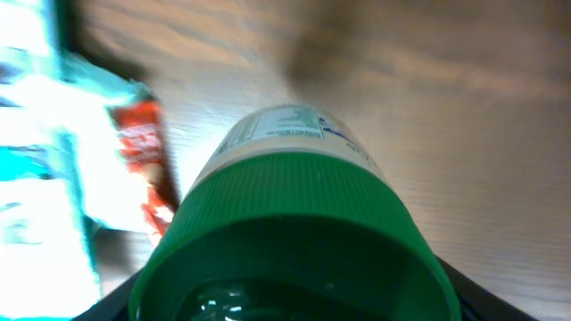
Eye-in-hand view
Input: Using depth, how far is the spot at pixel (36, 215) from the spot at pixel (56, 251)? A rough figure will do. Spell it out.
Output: Thirty millimetres.
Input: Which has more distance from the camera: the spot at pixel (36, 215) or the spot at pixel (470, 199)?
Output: The spot at pixel (470, 199).
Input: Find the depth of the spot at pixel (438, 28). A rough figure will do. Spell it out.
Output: One hundred ninety-one millimetres.
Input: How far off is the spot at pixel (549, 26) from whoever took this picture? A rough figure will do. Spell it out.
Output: One hundred eighty-eight millimetres.
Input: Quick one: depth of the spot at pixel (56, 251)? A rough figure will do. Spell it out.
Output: Two hundred two millimetres.
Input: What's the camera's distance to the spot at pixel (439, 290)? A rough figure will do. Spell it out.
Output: Fifty-nine millimetres.
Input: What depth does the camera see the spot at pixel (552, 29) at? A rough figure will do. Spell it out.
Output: One hundred eighty-nine millimetres.
